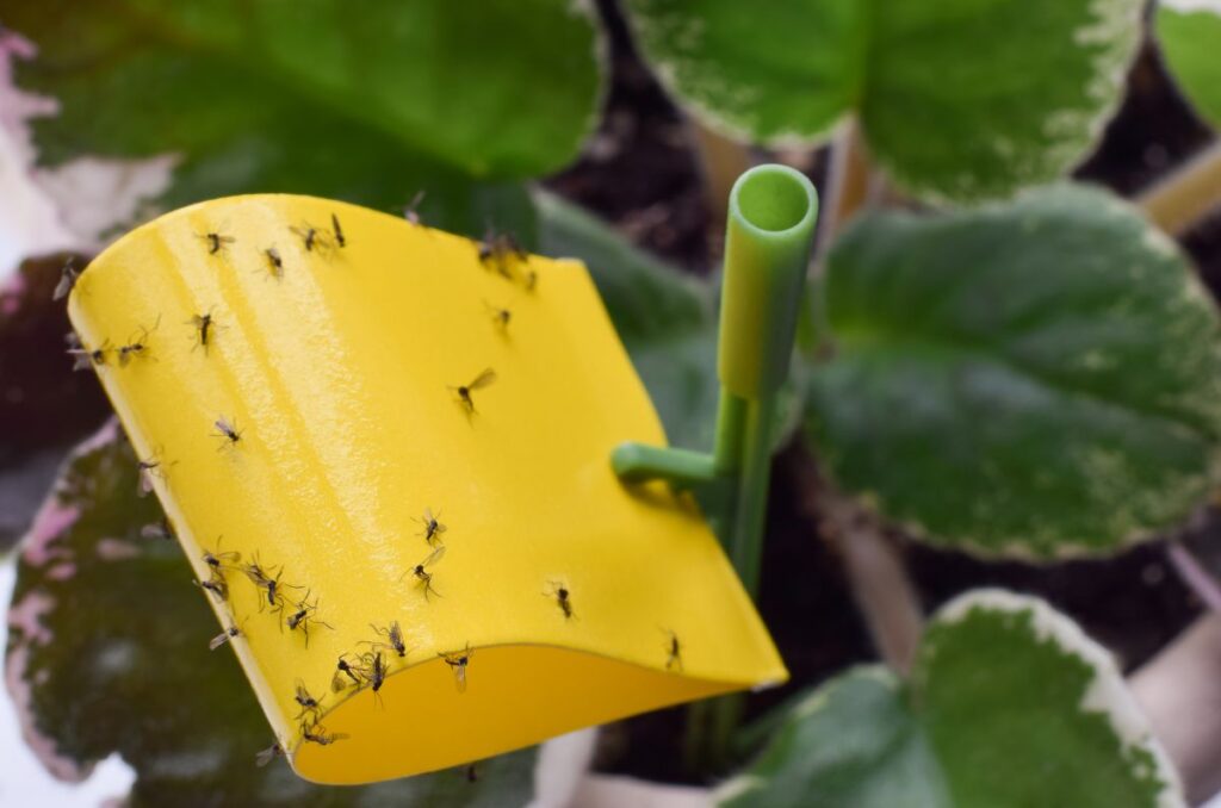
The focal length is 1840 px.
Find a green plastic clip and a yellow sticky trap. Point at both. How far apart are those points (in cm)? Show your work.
Green plastic clip: pixel (744, 359), depth ≈ 16.3 cm
Yellow sticky trap: pixel (402, 449), depth ≈ 15.5 cm
Offset in the image plane ≈ 3.1 cm
Depth offset = 16.3 - 15.5 = 0.8 cm
Total distance = √(offset in the image plane² + depth offset²) = √(3.1² + 0.8²) = 3.2 cm
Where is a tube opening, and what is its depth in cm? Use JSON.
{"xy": [773, 198], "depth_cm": 15.2}
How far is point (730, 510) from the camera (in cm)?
19.2
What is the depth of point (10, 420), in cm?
23.4
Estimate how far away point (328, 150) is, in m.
0.227
